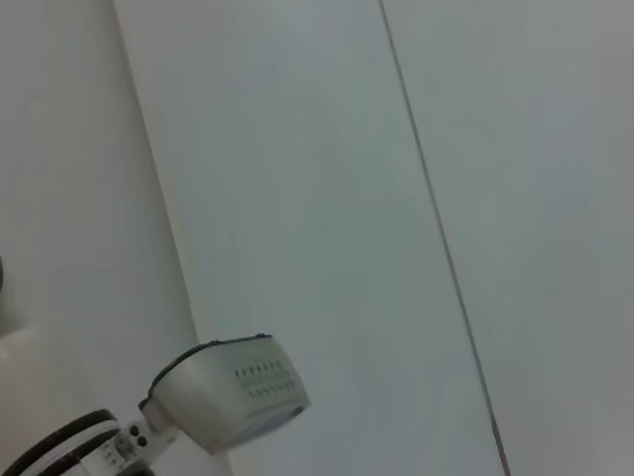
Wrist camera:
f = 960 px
**Question:** What distance is pixel (202, 42) from the camera at (centimetres)?
**Answer:** It's 101.4cm away.

**Question:** Camera-wise, pixel (187, 475) or pixel (473, 222), which is closer?
**Answer:** Pretty sure it's pixel (473, 222).

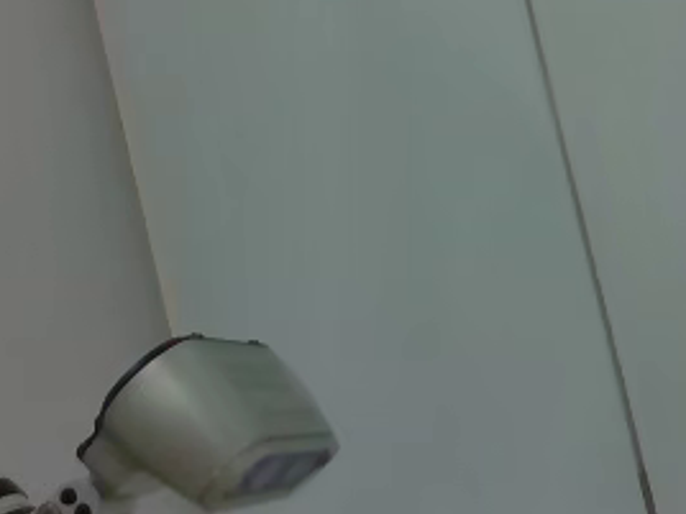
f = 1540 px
**Question:** What distance is pixel (674, 315) from the camera at (centimetres)?
**Answer:** It's 73.0cm away.

**Question:** Camera-wise, pixel (515, 29) or pixel (241, 70), which is closer?
**Answer:** Pretty sure it's pixel (515, 29).

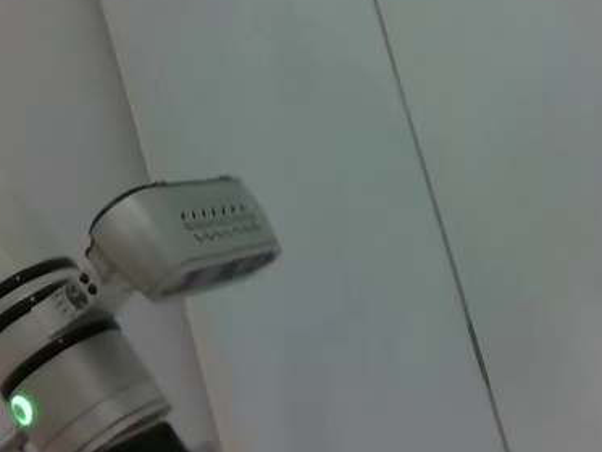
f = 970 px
**Question:** What distance is pixel (410, 334) from the camera at (centimetres)?
**Answer:** It's 83.2cm away.

**Question:** Camera-wise, pixel (278, 225) or pixel (593, 189), which is closer?
**Answer:** Pretty sure it's pixel (593, 189).

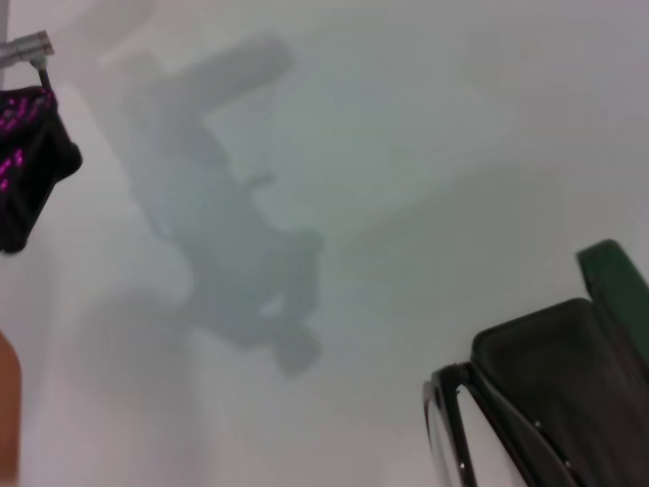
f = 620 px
**Question:** What distance is pixel (379, 344) from the camera at (centimetres)?
**Answer:** It's 31.4cm away.

